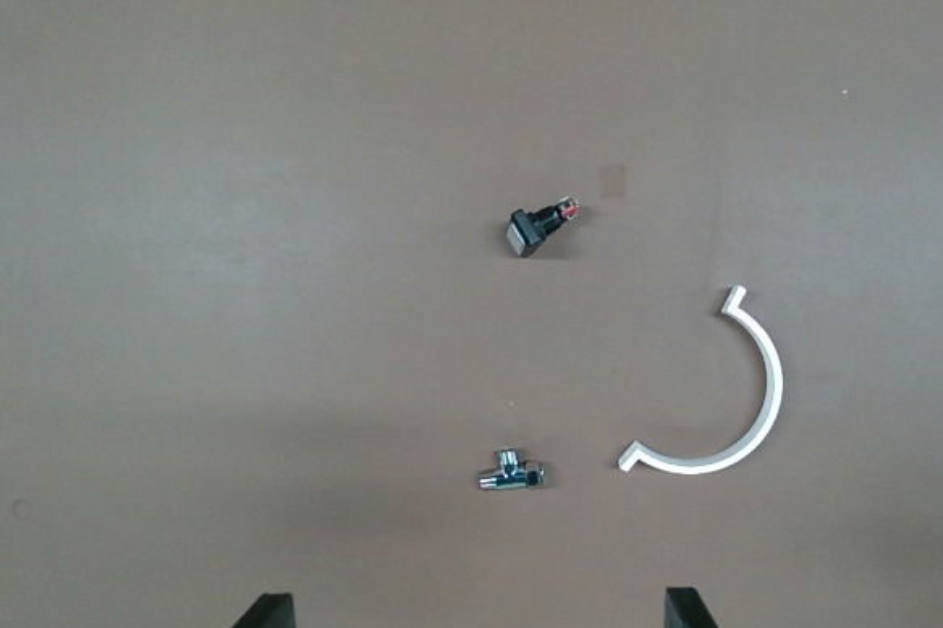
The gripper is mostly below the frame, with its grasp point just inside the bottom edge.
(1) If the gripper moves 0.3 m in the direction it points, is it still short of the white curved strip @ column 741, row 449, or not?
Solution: Yes.
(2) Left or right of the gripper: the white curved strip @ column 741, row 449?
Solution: Right.
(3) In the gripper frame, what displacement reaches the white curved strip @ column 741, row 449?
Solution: 0.205 m to the right / 0.045 m down / 0.392 m forward.
